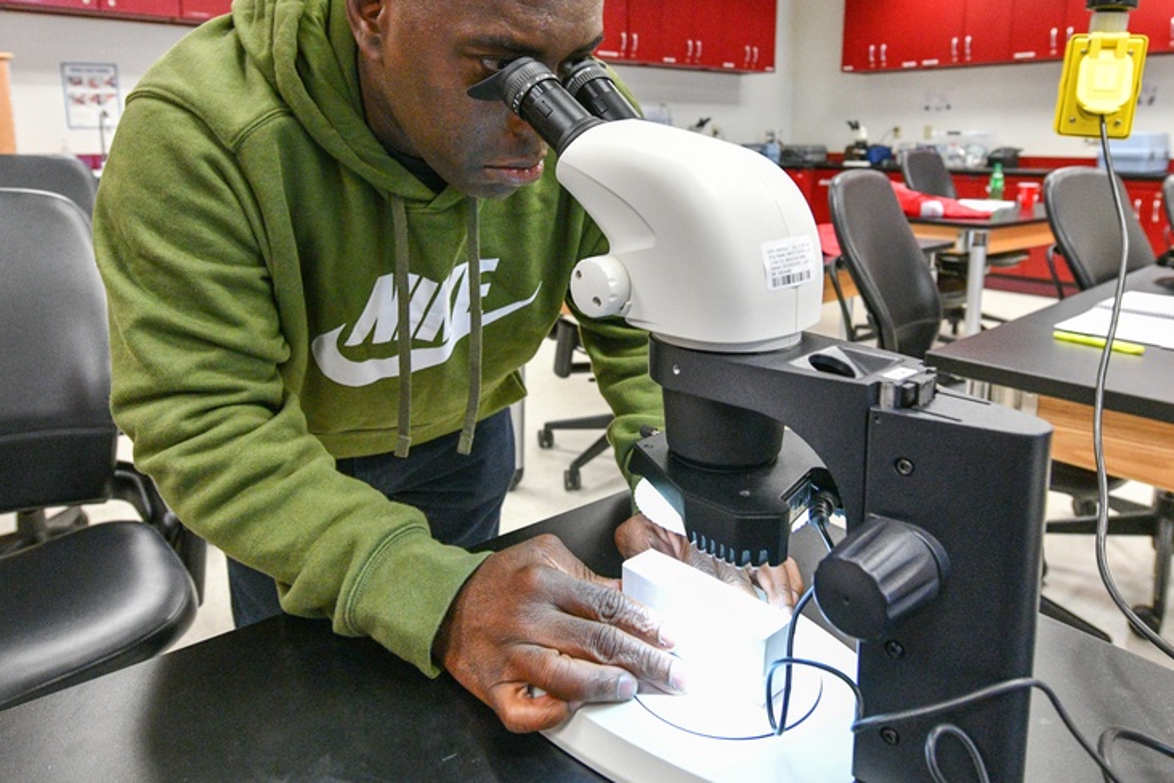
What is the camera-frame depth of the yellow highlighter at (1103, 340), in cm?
123.8
